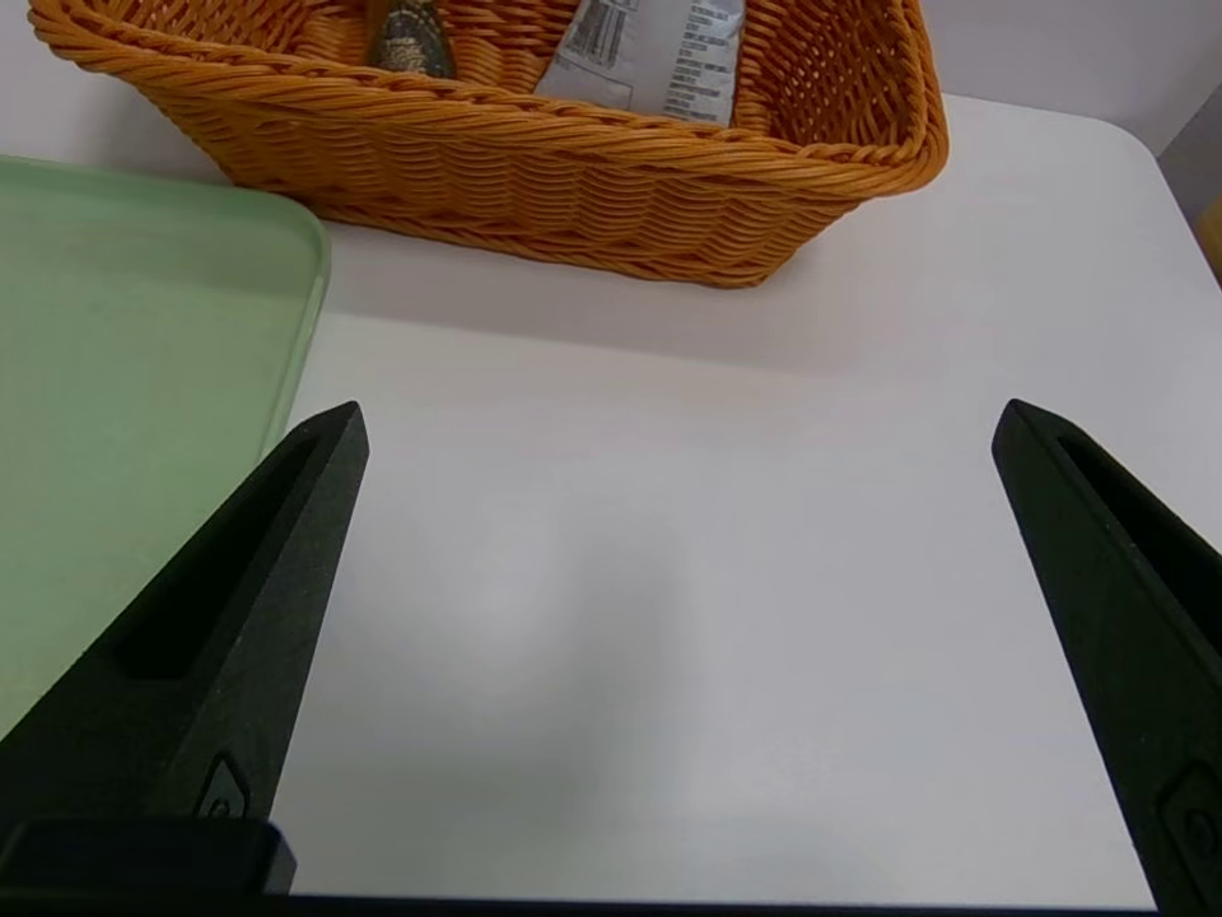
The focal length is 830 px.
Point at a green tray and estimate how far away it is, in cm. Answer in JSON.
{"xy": [54, 313], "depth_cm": 29.1}
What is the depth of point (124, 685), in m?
0.076
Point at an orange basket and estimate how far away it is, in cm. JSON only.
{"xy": [461, 161], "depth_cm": 28.3}
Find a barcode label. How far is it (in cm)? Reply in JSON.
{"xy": [596, 40], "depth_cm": 31.9}
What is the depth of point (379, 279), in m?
0.326
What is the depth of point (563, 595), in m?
0.260
